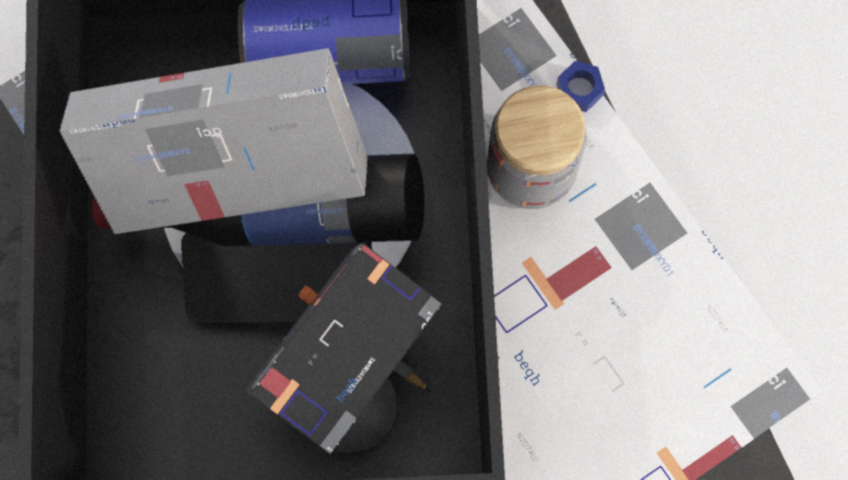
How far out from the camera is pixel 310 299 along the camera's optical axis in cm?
108.4

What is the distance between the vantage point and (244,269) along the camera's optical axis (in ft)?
3.83

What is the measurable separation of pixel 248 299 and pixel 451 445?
18.0 cm

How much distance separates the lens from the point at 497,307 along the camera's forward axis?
1.20 meters

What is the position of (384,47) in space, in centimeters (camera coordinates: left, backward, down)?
(2.8, -117.0, -13.9)

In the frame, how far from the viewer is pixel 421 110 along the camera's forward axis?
1239 millimetres

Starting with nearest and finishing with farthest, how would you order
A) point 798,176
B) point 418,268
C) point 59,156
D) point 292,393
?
1. point 292,393
2. point 59,156
3. point 418,268
4. point 798,176

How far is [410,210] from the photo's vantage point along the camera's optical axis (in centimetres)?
109.8

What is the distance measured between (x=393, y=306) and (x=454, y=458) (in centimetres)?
17.6

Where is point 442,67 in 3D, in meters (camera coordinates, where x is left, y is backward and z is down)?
(-0.014, -1.248, -0.132)

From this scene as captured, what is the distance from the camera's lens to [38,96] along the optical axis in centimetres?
107.2

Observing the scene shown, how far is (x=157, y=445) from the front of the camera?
3.853 feet

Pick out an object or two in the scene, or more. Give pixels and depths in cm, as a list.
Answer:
- box [344,347]: 103.9 cm
- nut [589,76]: 123.8 cm

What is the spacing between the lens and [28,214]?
104.5cm

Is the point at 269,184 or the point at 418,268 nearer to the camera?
the point at 269,184

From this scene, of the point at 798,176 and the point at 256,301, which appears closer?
the point at 256,301

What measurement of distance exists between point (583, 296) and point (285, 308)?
221 mm

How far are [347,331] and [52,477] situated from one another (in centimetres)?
21.8
